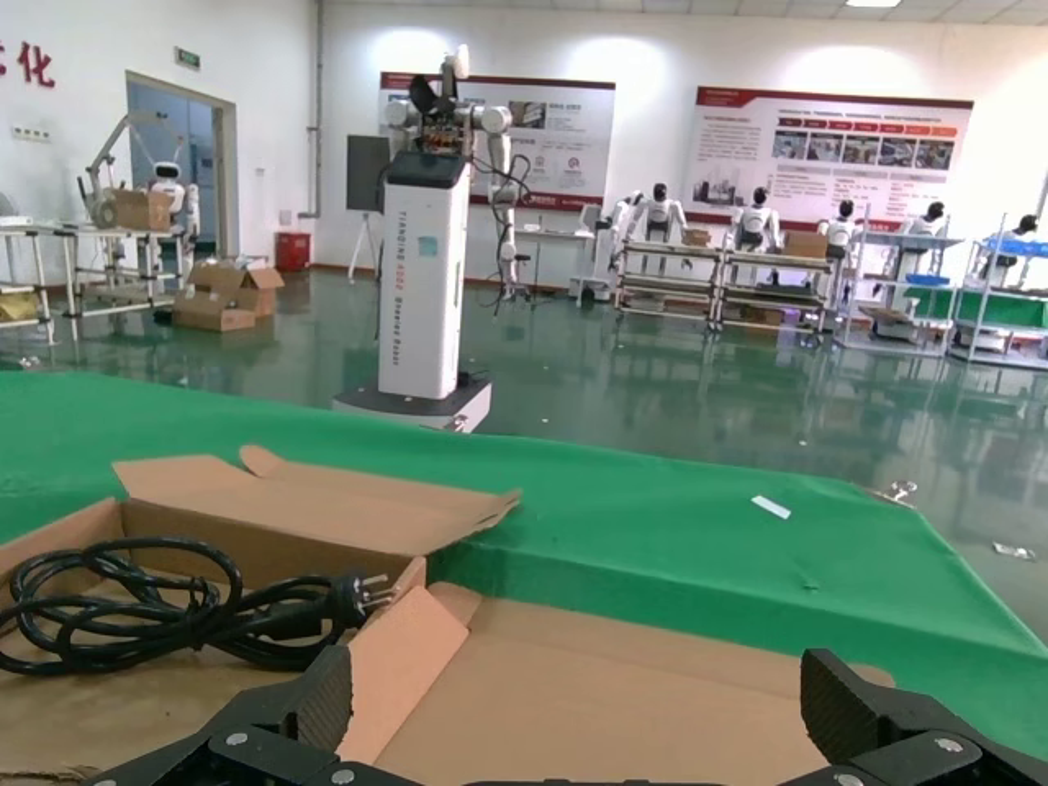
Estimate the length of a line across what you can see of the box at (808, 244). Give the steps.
True size ≈ 35.9 cm
Opposite edges: (784, 242), (826, 247)
Size in the image = √((826 − 784)² + (247 − 242)²) = 42 px
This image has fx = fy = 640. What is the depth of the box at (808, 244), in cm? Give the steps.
Distance from the camera = focal length × true size / size in the image = 640 × 35.9 / 42 = 547.0 cm
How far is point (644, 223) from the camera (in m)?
6.012
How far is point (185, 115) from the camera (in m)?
5.699
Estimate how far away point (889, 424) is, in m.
3.660
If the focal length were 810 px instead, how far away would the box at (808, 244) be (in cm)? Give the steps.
Distance from the camera = focal length × true size / size in the image = 810 × 35.9 / 42 = 692.4 cm
